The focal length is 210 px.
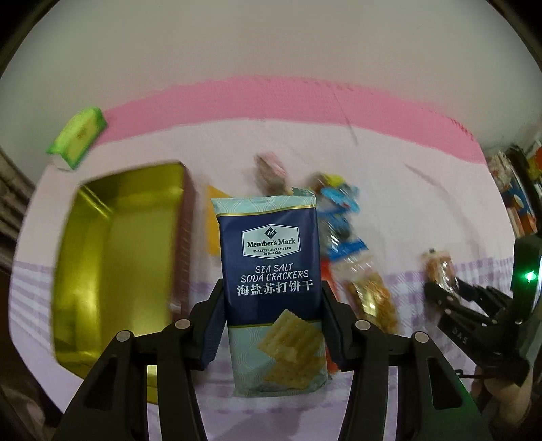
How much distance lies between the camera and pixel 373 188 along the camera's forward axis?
0.251 m

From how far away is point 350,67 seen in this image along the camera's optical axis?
311mm

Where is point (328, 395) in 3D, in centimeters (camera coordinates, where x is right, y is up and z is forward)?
(5.6, -16.3, 15.3)

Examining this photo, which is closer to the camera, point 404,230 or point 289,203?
point 289,203

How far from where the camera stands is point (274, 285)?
0.102 meters

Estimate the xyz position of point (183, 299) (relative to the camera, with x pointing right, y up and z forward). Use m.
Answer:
(-0.078, -0.062, 0.168)

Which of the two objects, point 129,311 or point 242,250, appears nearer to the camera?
point 242,250

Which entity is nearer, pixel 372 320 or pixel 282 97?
pixel 372 320

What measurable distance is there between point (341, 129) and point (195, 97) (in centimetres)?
28.0

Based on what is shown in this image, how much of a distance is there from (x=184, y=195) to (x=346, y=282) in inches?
7.18

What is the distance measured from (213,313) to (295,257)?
0.157ft

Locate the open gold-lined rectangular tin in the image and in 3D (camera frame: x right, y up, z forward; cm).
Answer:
(115,258), at (-18.8, -3.5, 20.0)

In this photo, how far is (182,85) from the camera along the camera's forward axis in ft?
1.117

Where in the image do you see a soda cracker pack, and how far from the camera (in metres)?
[271, 292], 0.101 metres

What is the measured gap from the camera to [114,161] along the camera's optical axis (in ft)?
0.866

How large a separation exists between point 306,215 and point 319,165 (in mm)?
178

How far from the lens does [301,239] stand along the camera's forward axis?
0.106 meters

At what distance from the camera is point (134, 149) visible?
0.900 feet

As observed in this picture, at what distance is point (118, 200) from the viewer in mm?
230
